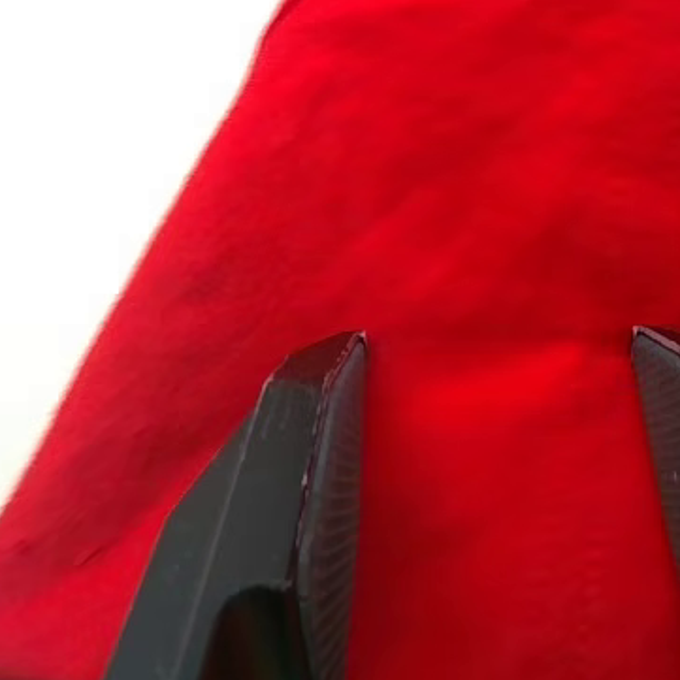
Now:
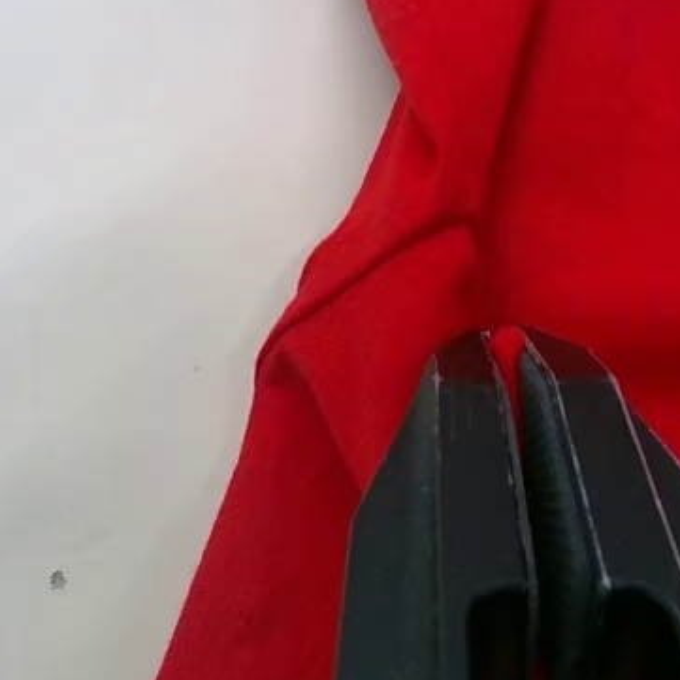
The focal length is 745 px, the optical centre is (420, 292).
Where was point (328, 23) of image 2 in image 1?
out of view
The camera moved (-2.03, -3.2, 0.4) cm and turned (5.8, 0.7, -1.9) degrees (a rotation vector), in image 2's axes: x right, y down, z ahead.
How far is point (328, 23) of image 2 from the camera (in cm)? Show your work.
In image 1: out of view, so can't triangulate
Estimated depth: about 17.1 cm
